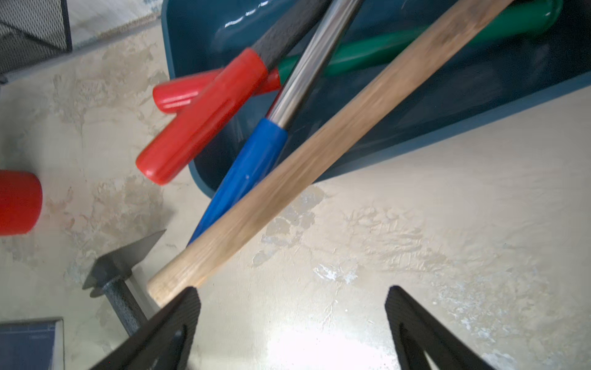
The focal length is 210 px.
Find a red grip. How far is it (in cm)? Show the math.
Location: (204, 117)
Endpoints: (146, 176), (260, 59)
Size in pixels = √((260 − 146)² + (176 − 59)²) = 163 px
Physical size ≈ 11.0 cm
Depth = focal length × physical size ÷ size in pixels = 210 × 11.0 ÷ 163 = 14.2 cm
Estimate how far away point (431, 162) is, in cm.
21.0
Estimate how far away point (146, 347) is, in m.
0.065
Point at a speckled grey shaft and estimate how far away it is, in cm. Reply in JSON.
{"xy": [296, 22], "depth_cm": 16.5}
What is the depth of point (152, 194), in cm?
30.4
